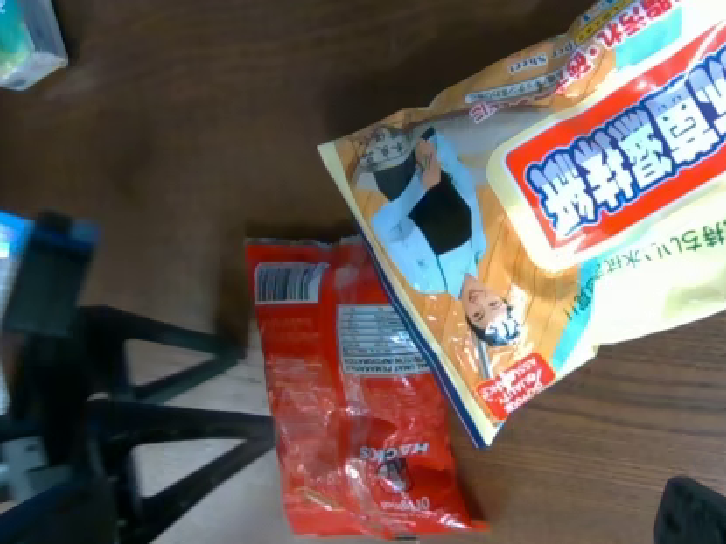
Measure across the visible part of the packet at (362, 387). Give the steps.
Physical span: about 14.3 cm
Endpoints: (341, 244), (385, 537)
Apparent span = sqrt((385 - 341)^2 + (537 - 244)^2) = 296 px
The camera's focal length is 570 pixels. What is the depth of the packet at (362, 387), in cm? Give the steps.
Distance from the camera = focal length * physical span / apparent span = 570 * 14.3 / 296 = 27.5 cm
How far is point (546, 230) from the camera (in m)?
0.18
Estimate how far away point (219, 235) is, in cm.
32.6
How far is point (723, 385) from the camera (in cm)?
21.6
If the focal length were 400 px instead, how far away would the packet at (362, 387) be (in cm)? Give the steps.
Distance from the camera = focal length * physical span / apparent span = 400 * 14.3 / 296 = 19.3 cm
